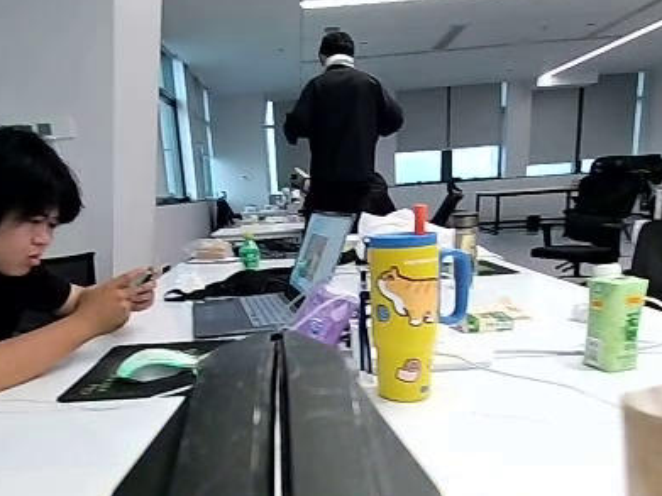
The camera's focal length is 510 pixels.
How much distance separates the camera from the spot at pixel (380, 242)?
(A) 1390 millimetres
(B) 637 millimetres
B
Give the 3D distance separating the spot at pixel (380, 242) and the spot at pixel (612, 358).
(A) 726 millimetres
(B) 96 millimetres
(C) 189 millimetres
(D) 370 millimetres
D
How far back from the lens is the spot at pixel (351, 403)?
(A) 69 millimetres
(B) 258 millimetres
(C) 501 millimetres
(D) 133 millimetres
A
